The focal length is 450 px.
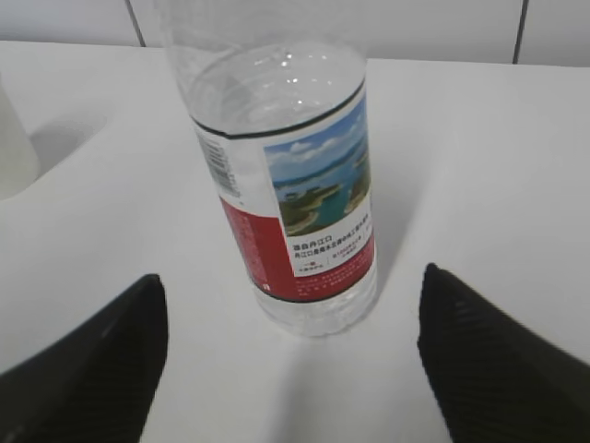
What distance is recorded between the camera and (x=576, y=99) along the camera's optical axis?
0.33 m

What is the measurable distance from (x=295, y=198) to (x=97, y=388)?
0.294 ft

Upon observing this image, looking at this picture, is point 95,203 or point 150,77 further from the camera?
point 150,77

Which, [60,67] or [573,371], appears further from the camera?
[60,67]

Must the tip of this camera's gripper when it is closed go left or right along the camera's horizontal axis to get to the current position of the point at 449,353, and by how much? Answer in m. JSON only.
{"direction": "right", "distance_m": 0.035}

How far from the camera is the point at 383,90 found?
0.39 m

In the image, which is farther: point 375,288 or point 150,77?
point 150,77

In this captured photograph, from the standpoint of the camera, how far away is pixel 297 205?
0.16 meters

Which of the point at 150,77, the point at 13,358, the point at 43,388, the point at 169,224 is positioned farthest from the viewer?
the point at 150,77

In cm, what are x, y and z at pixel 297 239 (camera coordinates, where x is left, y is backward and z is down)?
(0.0, -17.0, 1.3)

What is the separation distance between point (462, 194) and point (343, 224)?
13.6 centimetres

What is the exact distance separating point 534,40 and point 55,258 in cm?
40.1

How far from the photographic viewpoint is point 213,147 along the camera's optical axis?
0.15 metres

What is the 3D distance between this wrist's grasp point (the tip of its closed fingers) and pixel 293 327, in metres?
0.10

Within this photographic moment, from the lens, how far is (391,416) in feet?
0.63

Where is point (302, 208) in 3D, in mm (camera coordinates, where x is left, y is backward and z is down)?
(-2, -160, 1)

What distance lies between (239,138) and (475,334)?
86 millimetres

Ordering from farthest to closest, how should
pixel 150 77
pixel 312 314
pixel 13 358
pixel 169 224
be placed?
1. pixel 150 77
2. pixel 169 224
3. pixel 13 358
4. pixel 312 314

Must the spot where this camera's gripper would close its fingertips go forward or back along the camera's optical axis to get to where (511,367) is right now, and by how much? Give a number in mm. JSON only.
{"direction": "back", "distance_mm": 45}

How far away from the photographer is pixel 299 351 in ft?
0.72

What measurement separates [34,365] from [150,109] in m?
0.38

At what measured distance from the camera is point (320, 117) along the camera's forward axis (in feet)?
0.46

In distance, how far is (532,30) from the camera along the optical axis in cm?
37.5

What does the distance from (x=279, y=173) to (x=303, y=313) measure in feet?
0.27

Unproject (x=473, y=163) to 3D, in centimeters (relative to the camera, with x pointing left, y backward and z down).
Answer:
(-11.6, -29.9, -2.7)

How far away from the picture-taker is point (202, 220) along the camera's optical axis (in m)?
0.30

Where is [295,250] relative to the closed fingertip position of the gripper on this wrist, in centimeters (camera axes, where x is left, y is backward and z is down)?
(0.0, -5.3, -0.8)
